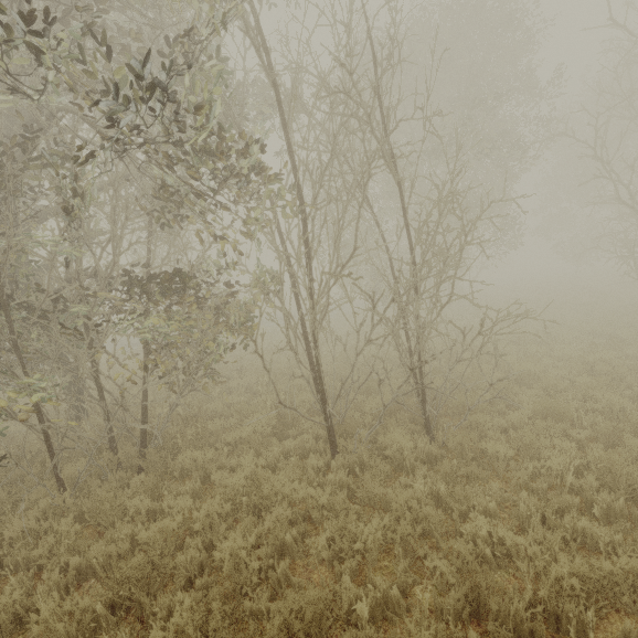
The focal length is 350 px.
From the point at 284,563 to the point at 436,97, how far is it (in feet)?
72.2

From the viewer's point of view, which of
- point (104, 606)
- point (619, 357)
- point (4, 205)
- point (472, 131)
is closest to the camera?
point (104, 606)

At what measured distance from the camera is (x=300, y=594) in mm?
3591

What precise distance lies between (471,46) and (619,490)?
19.5 m

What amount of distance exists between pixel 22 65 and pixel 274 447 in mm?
7907

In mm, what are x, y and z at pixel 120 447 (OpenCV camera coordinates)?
(-4507, 2929, 7877)

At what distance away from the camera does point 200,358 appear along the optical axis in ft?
24.5

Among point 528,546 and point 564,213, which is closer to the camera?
point 528,546

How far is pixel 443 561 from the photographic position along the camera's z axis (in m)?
3.89

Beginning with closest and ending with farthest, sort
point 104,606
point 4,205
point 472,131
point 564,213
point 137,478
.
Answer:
1. point 104,606
2. point 4,205
3. point 137,478
4. point 472,131
5. point 564,213

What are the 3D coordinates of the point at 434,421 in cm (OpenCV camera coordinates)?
(239, 214, 737)

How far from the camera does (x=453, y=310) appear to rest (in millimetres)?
19789

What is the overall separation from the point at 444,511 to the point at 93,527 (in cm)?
561

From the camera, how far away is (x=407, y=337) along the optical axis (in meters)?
7.45

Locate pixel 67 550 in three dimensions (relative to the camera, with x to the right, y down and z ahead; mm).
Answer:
(-3572, 3290, 4889)

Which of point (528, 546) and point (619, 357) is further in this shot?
point (619, 357)

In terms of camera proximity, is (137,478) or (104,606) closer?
(104,606)

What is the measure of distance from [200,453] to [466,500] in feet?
15.0

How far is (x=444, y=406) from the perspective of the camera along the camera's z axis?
886 cm

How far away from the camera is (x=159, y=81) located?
3034mm

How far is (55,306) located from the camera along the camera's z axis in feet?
23.7

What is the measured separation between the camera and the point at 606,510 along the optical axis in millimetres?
4612
